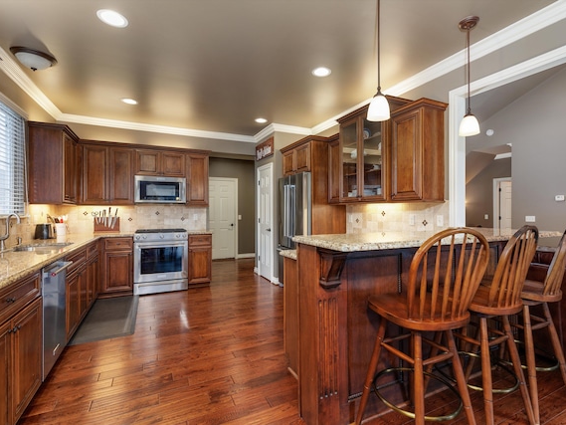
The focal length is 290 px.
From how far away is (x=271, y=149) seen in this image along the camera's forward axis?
508cm

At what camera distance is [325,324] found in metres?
1.57

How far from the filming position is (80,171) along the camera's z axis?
14.2ft

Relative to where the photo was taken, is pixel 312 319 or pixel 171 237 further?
pixel 171 237

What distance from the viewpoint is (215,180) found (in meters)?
7.21

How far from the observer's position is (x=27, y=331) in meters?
1.76

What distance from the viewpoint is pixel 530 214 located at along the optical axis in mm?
5214

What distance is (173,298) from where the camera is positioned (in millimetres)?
4170

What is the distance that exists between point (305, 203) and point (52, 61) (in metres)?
3.13

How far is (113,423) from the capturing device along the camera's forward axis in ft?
5.65

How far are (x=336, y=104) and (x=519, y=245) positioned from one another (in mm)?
2977

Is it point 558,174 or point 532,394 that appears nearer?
point 532,394

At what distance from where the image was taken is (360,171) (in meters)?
3.29

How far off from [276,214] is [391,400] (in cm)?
348

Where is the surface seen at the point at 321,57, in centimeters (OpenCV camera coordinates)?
(37, -147, 275)

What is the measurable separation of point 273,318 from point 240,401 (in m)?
1.42

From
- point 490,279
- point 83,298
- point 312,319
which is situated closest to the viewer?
point 312,319

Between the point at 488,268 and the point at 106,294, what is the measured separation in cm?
457

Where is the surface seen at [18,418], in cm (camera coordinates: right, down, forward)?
(-146, 114, 165)

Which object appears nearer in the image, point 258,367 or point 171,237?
point 258,367

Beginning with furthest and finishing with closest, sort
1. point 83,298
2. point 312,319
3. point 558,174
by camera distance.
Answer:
point 558,174, point 83,298, point 312,319

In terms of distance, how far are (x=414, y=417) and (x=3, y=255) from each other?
2.94 meters

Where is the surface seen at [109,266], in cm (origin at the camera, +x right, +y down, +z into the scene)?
(-242, 75, 415)
